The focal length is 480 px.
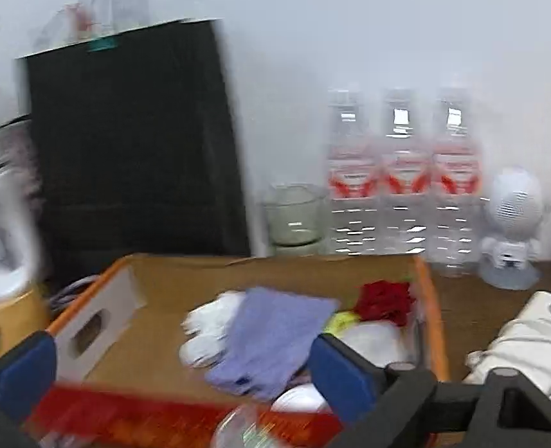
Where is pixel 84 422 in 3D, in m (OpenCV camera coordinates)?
(-0.144, 0.157, 0.329)

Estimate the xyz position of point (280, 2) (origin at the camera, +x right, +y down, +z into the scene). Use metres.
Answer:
(0.014, -0.261, 0.526)

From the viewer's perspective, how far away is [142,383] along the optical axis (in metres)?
0.42

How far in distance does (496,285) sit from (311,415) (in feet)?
1.14

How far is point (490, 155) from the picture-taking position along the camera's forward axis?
1.782 ft

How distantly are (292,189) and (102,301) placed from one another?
0.27 metres

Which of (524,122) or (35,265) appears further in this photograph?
(524,122)

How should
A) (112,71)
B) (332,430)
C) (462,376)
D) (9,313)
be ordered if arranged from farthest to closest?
(112,71), (9,313), (462,376), (332,430)

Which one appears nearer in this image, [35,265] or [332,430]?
[332,430]

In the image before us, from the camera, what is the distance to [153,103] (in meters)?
0.49

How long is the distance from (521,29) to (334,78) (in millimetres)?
243

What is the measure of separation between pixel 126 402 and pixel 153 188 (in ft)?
0.91

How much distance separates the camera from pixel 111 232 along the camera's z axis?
22.10 inches

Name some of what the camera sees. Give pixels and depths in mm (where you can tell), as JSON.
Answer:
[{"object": "crumpled clear wrapper", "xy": [242, 439]}, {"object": "box", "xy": [94, 330], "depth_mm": 450}, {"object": "white cap", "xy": [303, 397]}, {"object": "power bank", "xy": [538, 330], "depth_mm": 373}, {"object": "pouch", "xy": [274, 336], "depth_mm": 437}]

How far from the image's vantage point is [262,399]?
0.38 meters

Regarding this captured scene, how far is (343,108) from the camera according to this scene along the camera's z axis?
1.730ft

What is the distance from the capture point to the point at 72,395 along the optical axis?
0.32 meters

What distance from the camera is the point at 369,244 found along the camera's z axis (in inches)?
22.20
